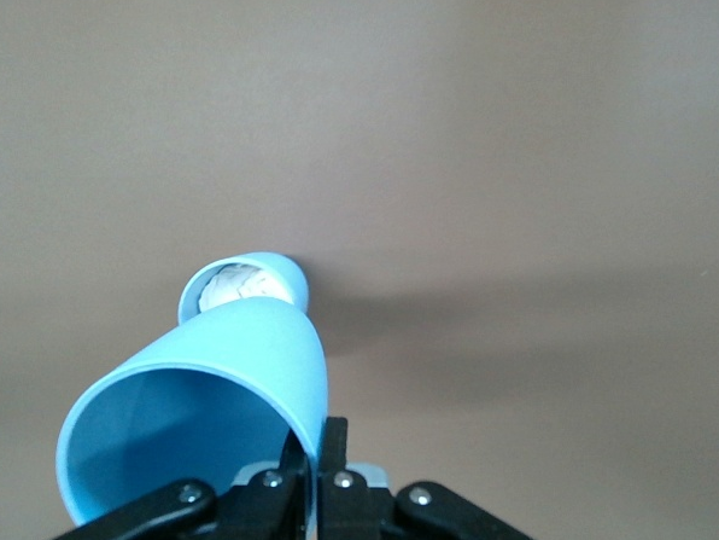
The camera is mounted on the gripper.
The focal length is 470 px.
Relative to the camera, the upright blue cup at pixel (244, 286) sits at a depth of 32 centimetres.
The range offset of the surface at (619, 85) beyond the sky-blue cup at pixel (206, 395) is 15 centimetres.
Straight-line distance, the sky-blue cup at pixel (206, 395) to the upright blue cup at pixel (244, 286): 12 centimetres.
